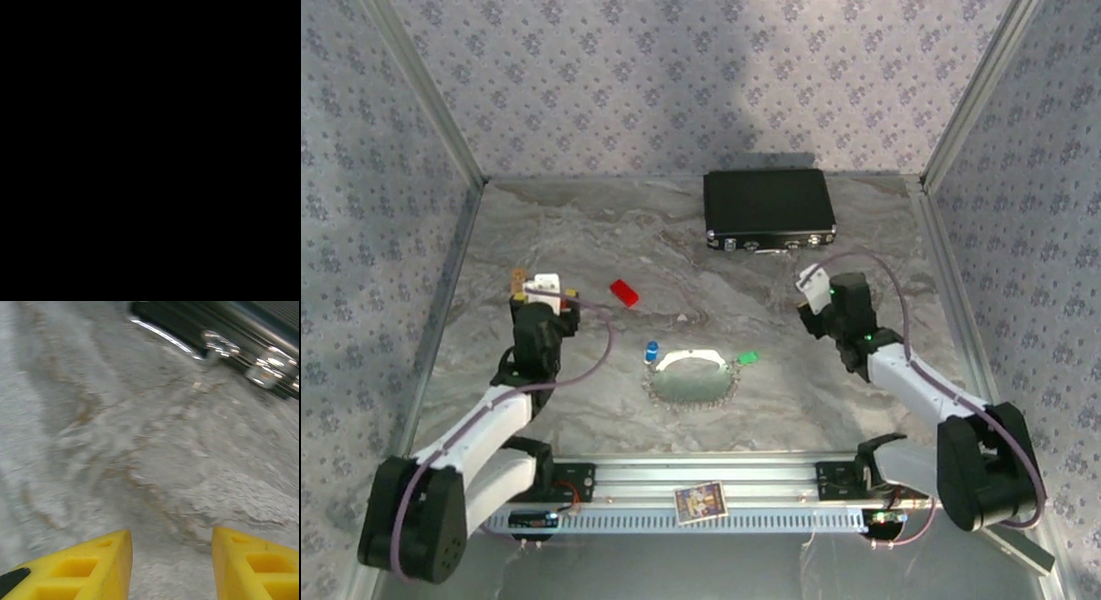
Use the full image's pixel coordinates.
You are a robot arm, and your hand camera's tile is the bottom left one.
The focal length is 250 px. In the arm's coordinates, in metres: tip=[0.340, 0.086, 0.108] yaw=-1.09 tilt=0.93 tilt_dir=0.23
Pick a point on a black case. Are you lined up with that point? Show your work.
Black case: pixel (272, 329)
Spot straight below the gripper: (130, 553)
Offset right in the image ≈ 0.099 m
Offset up in the image ≈ 0.167 m
Image right, in the arm's axes = (cos(yaw), sin(yaw)) = (cos(-1.09), sin(-1.09)) = (0.462, -0.887)
Image up, in the arm's axes = (-sin(yaw), cos(yaw)) = (0.887, 0.462)
Move = offset right × image right + offset up × image up = 0.099 × (0.462, -0.887) + 0.167 × (0.887, 0.462) = (0.194, -0.011) m
Goal = tip + move = (0.340, 0.086) + (0.194, -0.011) = (0.534, 0.075) m
Length of the move = √(0.194² + (-0.011)²) = 0.194 m
Lined up (within 0.02 m)? 0.194 ≥ 0.02, so no
